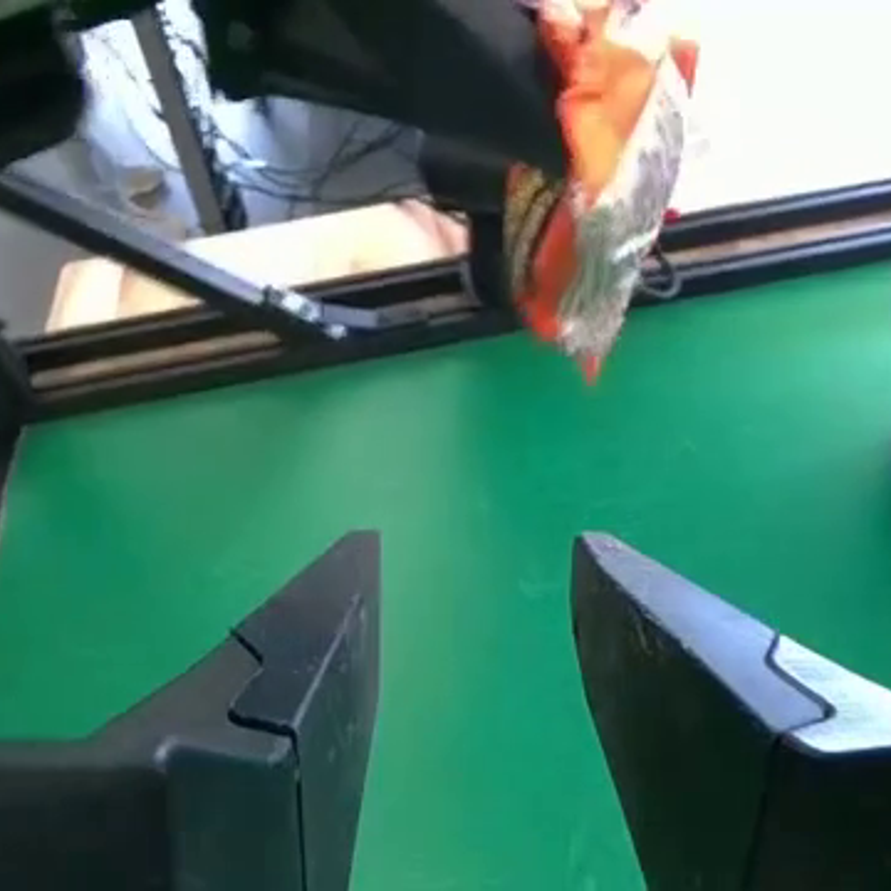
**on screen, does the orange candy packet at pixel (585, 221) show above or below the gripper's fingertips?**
above

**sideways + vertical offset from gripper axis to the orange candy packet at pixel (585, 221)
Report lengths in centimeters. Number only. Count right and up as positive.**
1.1, 4.5

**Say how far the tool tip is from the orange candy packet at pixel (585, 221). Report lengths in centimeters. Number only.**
5.0

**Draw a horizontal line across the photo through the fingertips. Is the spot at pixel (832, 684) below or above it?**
below

